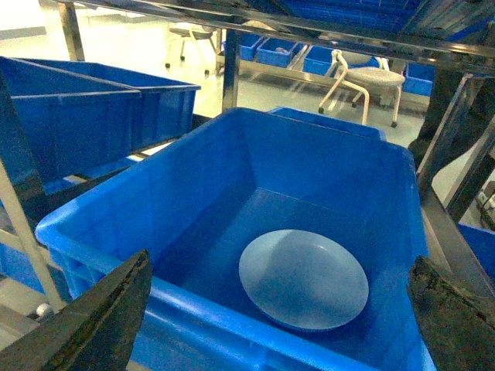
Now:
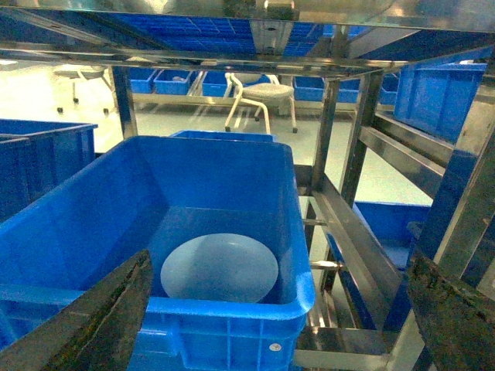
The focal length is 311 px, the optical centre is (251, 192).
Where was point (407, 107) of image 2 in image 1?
out of view
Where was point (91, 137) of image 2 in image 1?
[192, 98]
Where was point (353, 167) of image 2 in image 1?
[470, 184]
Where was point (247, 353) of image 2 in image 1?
out of view
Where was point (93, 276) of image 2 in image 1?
[174, 244]
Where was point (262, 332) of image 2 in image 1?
out of view
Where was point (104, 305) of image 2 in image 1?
on the gripper
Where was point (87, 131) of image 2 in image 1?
[191, 91]
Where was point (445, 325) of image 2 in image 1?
on the gripper
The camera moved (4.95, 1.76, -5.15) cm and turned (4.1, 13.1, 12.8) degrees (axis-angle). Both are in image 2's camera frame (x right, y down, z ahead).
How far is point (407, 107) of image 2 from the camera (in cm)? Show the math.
Match in image 1: out of view, so can't triangulate
Estimated depth ≈ 87.6 cm
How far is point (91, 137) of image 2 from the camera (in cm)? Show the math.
Match in image 1: (192, 98)
Lens distortion: small
Without the rotation = (192, 98) rotated by (-4.1, -13.1, -12.8) degrees = (97, 140)
Shift in x = 97 - 91 = 6 px, too small to triangulate
Estimated depth ≈ 106.4 cm
